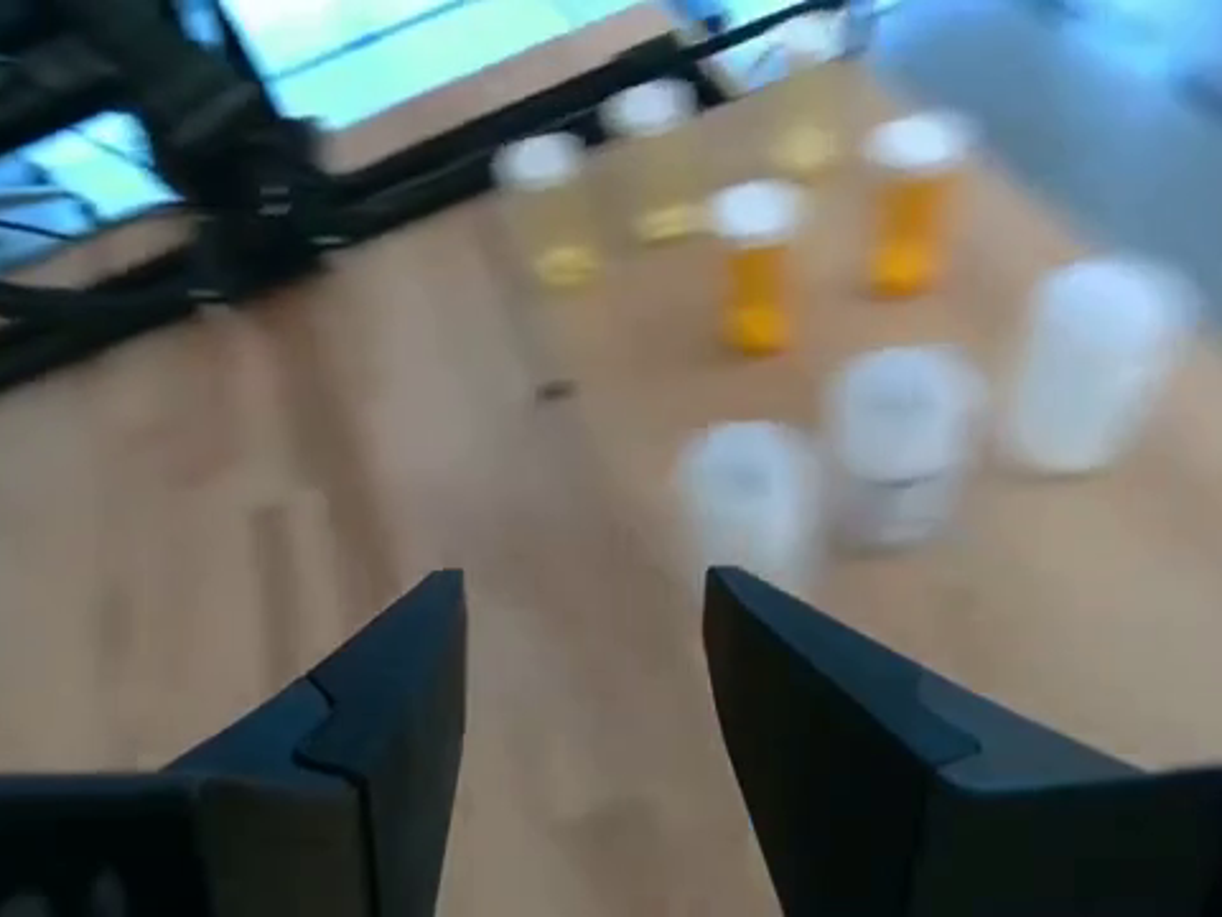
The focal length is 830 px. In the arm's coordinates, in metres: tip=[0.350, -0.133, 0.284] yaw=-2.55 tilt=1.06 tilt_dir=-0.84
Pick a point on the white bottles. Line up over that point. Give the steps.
White bottles: at (887, 436)
Going straight down, the gripper lands: below the picture
Error right in the picture ≈ 0.066 m
Error up in the picture ≈ 0.084 m
Picture right, in the arm's axes = (cos(yaw), sin(yaw)) = (cos(-2.55), sin(-2.55)) = (-0.830, -0.558)
Picture up, in the arm's axes = (-sin(yaw), cos(yaw)) = (0.558, -0.830)
Move = error right * picture right + error up * picture up = 0.066 * (-0.830, -0.558) + 0.084 * (0.558, -0.830) = (-0.008, -0.107) m
Target = tip + move = (0.350, -0.133) + (-0.008, -0.107) = (0.342, -0.240) m
Length of the move = sqrt((-0.008)^2 + (-0.107)^2) = 0.107 m
Lined up before moving (within 0.02 m)? 0.107 >= 0.02, so no
